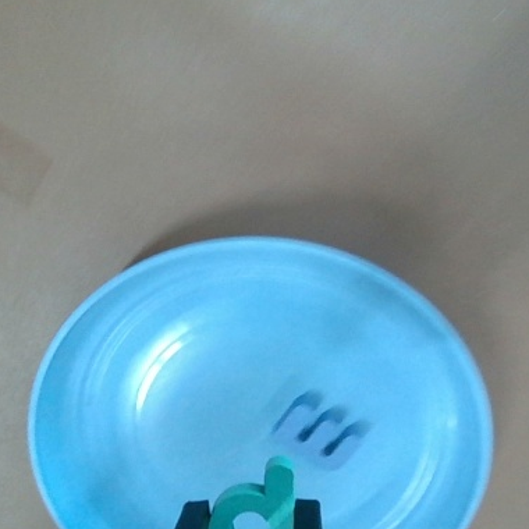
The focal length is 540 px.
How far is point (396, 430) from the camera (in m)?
0.246
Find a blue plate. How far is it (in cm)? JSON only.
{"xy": [190, 373], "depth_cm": 23.9}
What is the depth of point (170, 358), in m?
0.237
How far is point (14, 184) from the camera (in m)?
0.214
